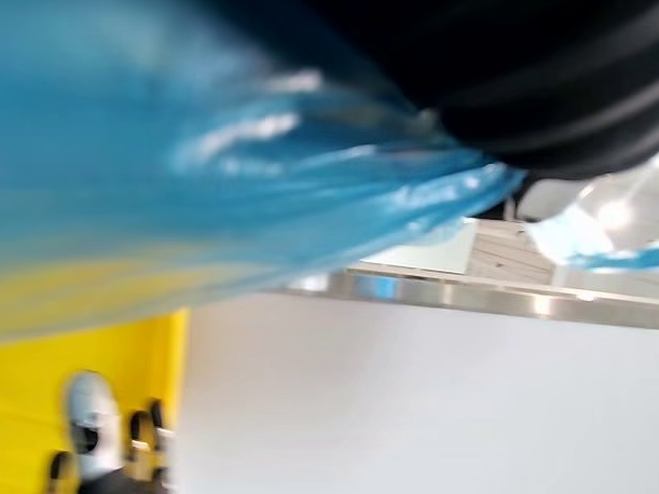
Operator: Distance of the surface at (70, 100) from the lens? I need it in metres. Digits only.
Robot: 0.096
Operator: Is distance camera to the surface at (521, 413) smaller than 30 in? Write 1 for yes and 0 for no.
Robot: 1
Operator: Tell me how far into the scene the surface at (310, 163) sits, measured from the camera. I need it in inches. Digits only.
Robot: 2.7
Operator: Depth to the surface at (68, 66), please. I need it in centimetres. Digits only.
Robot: 9.2
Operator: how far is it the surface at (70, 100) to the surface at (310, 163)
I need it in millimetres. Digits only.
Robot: 76
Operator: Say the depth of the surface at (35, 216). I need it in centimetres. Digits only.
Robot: 11.1
